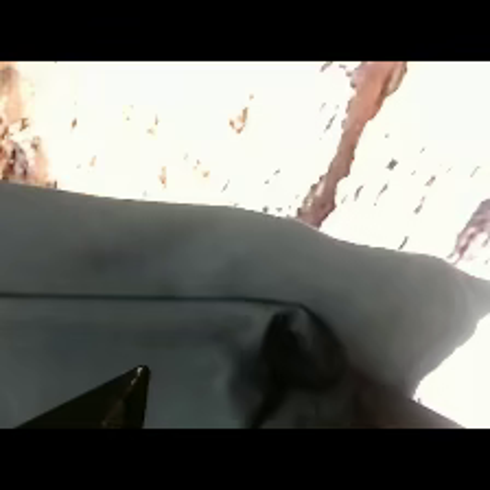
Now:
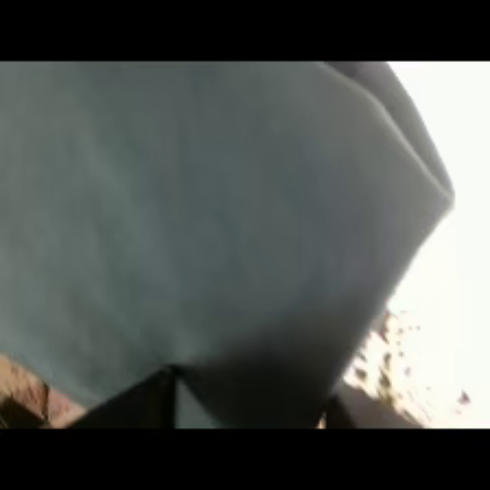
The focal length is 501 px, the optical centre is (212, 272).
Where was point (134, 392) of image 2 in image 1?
on the gripper
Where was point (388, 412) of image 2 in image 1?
on the gripper
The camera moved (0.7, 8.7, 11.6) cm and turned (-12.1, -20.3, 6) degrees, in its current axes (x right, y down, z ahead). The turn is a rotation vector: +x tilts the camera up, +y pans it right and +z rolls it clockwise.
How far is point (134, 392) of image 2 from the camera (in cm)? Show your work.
Match in image 1: it moves with the camera, so can't triangulate
Depth by eye ≈ 16.4 cm
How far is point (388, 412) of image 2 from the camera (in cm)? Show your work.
Match in image 1: it moves with the camera, so can't triangulate
Depth by eye ≈ 14.8 cm
